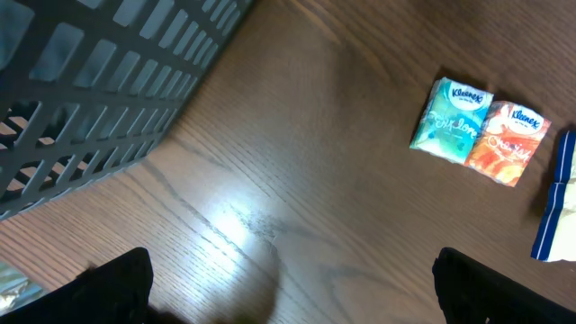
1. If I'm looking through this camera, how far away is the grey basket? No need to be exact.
About 152 mm
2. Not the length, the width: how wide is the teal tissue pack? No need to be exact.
About 54 mm
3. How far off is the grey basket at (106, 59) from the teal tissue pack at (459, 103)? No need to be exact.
About 291 mm
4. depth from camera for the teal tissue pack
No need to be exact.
About 282 mm
